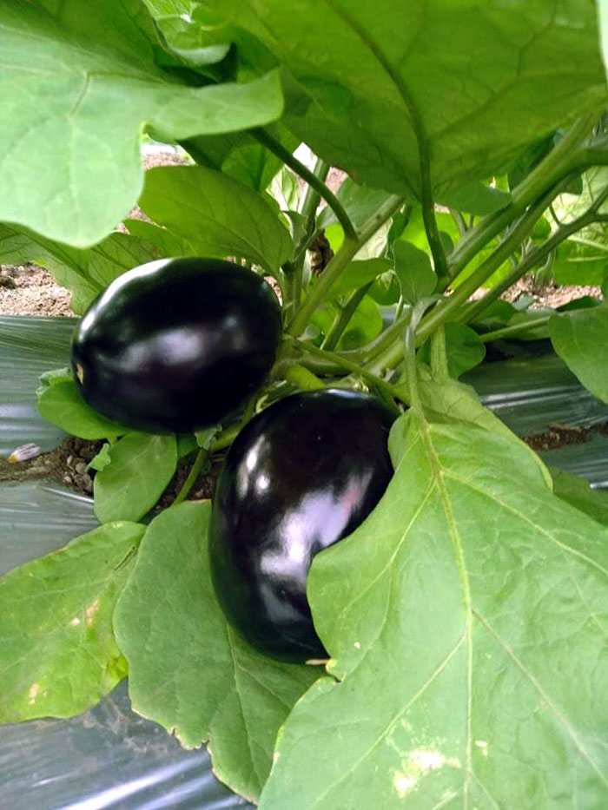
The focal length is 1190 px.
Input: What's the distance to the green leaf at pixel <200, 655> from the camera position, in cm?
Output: About 67.6 cm.
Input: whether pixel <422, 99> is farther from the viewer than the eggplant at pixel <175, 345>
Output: No.
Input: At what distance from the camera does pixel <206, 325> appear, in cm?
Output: About 71.3 cm.
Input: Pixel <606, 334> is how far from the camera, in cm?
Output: About 80.0 cm.
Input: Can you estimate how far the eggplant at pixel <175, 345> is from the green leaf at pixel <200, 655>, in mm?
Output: About 182 mm.
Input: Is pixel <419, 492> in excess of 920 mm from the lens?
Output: No.
